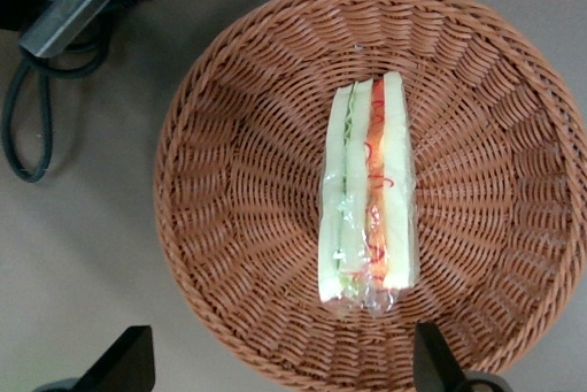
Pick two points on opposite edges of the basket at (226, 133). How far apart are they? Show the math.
True size ≈ 29.1 cm
Opposite edges: (171, 270), (576, 110)
Size in pixels = √((576 - 171)² + (270 - 110)²) = 435 px
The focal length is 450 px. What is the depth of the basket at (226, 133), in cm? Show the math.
Distance = focal length × true size / size in pixels = 450 × 29.1 / 435 = 30.1 cm
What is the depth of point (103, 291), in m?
0.400
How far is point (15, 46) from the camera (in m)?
0.360
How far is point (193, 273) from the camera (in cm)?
32.7
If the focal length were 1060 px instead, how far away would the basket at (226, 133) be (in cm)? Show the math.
Distance = focal length × true size / size in pixels = 1060 × 29.1 / 435 = 70.9 cm
